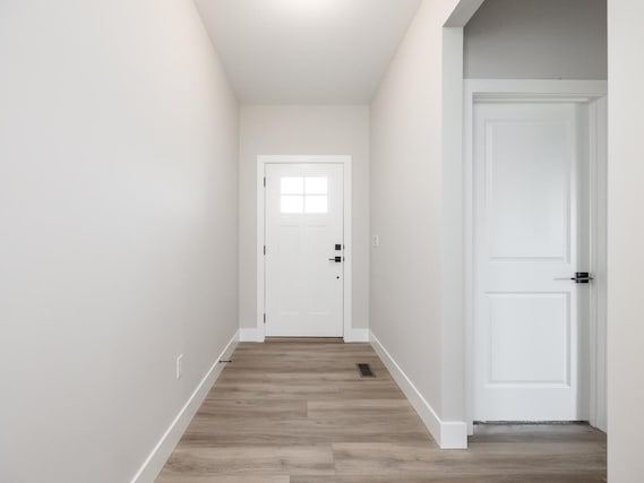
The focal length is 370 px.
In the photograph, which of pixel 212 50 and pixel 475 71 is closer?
pixel 475 71

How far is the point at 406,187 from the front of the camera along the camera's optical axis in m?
2.76

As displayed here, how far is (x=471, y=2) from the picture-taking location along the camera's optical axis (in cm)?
181

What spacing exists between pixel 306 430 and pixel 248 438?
343 mm

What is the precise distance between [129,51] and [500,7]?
6.93 feet

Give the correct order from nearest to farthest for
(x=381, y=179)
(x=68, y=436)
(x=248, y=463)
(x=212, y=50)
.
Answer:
1. (x=68, y=436)
2. (x=248, y=463)
3. (x=212, y=50)
4. (x=381, y=179)

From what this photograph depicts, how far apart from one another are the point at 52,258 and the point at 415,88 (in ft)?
7.65

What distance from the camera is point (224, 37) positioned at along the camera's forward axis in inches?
110

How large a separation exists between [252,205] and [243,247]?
0.49 m

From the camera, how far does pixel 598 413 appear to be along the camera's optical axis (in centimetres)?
228

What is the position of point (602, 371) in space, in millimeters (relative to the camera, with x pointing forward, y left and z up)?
(2263, -1715, -796)

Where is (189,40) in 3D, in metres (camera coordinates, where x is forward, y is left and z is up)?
(2.29, 0.83, 1.27)

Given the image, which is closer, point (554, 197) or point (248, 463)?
point (248, 463)

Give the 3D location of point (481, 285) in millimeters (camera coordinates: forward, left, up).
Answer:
(2318, -1002, -278)

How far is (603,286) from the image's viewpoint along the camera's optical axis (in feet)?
7.38

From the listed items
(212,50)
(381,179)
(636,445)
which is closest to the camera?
(636,445)

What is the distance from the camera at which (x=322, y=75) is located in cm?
344

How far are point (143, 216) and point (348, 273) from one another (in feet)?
9.51

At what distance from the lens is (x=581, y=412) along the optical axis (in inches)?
91.9

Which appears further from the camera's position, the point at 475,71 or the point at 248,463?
the point at 475,71

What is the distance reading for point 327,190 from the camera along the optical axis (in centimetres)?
427

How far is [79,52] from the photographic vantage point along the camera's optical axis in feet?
3.76

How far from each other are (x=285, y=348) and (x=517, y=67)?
3.16m
